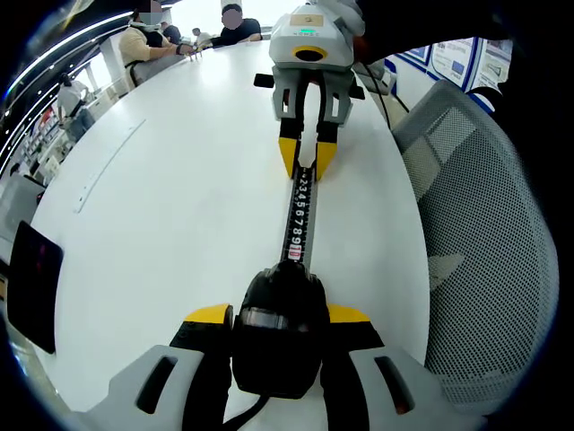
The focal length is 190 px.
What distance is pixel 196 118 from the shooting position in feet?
1.071

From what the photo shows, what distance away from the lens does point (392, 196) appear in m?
0.218

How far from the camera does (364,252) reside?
18.2cm

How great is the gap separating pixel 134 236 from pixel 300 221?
21.3 cm

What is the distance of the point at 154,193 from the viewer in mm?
225

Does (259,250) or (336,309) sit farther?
(259,250)

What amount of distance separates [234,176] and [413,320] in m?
0.271

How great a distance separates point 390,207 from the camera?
0.209m

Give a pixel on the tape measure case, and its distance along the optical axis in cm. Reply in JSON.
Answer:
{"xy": [281, 332], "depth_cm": 7.0}

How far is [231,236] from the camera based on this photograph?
192 mm

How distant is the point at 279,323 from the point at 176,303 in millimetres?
140

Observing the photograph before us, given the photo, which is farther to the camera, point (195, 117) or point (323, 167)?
point (195, 117)

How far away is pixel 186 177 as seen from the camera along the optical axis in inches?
9.33

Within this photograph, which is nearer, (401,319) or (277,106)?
(401,319)

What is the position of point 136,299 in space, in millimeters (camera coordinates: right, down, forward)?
(-165, 90, 151)

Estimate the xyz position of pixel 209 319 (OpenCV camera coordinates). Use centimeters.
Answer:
(-3.9, 5.2, 8.4)

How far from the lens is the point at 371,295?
0.527 ft

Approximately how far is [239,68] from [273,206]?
0.638m
